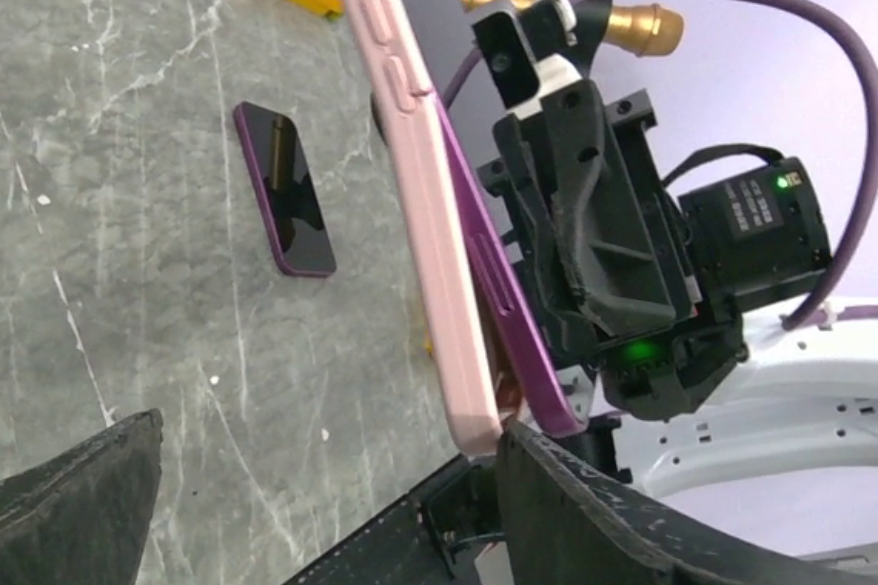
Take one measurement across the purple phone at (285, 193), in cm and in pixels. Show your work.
True span: about 14.8 cm
Edge pixels: (260, 106), (309, 276)
Span in pixels = sqrt((309 - 260)^2 + (276 - 106)^2) = 177 px
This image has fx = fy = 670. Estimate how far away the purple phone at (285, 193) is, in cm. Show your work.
Distance from the camera = focal length * true span / span in pixels = 670 * 14.8 / 177 = 56.0 cm
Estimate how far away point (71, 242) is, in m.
0.366
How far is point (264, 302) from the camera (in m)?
0.485
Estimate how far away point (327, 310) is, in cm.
54.8
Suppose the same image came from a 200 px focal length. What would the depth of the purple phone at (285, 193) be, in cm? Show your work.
Distance from the camera = focal length * true span / span in pixels = 200 * 14.8 / 177 = 16.7 cm
